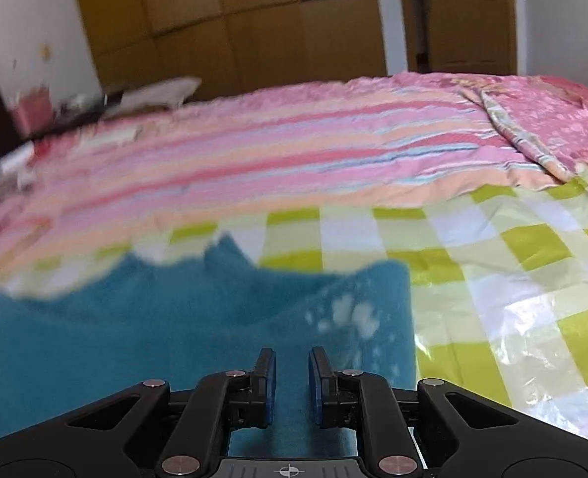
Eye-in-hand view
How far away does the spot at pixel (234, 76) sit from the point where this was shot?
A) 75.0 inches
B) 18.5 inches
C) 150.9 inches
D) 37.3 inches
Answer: A
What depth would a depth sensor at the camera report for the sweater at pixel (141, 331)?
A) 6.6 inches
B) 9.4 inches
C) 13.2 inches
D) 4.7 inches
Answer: B
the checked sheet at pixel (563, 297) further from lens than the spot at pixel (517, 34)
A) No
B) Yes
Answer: A
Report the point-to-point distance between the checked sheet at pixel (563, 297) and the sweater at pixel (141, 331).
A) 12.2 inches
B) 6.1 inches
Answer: A
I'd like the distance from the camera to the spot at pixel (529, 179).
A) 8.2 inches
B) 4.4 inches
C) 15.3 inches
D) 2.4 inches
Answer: C
